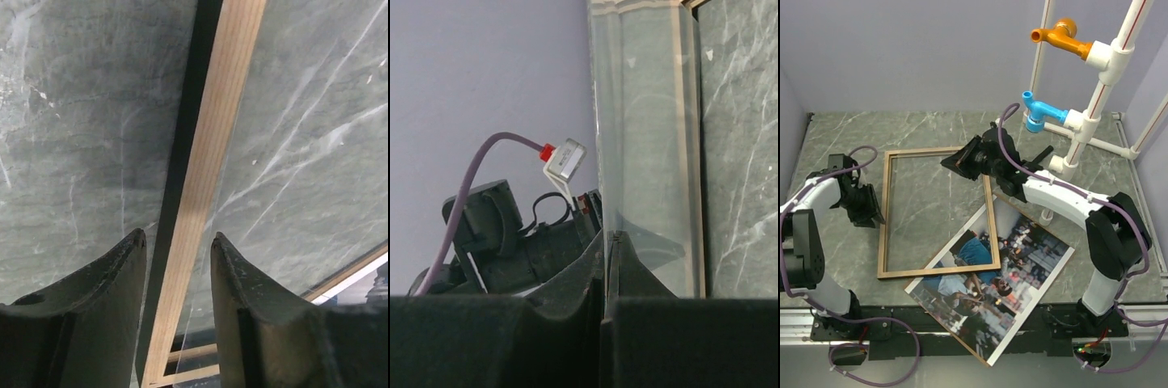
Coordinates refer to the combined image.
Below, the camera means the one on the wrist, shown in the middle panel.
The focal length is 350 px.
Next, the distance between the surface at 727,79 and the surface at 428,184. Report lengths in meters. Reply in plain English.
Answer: Just about 0.497 m.
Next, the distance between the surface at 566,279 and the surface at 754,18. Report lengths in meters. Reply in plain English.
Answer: Just about 0.305 m.
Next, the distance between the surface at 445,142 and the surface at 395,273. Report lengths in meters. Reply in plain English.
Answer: Just about 0.232 m.
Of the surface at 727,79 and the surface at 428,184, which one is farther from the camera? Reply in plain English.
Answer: The surface at 428,184 is farther.
